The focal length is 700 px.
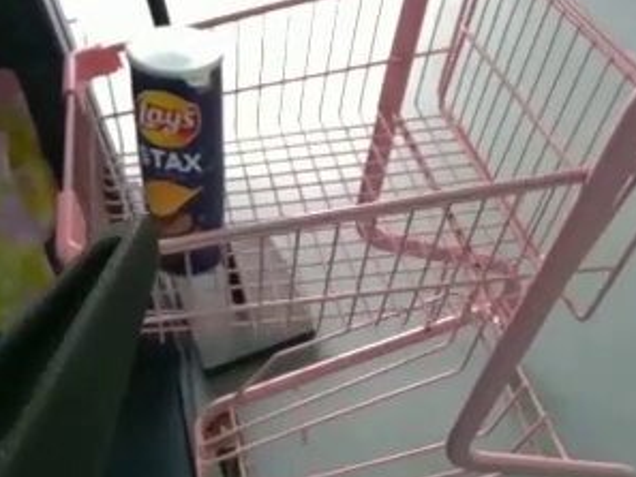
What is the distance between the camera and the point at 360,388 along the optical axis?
129.6 cm

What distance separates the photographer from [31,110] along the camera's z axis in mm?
743

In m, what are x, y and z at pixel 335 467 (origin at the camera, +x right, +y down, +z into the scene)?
(0.031, 0.399, 1.199)

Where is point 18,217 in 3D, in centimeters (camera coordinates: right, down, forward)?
(-27.9, -1.9, 67.7)

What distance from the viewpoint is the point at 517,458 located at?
79.0cm

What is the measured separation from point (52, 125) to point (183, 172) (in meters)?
0.272

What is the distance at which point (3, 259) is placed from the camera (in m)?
0.698

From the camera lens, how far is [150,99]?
1.695 ft

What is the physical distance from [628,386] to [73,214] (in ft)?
3.858

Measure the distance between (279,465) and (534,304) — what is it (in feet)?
2.464

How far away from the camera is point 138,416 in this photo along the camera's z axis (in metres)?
1.080

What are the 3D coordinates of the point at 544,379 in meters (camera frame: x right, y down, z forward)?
(0.454, 0.284, 1.358)

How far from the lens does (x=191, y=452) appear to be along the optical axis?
3.466 ft

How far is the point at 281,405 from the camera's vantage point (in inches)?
49.29

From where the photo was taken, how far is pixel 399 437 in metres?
1.241
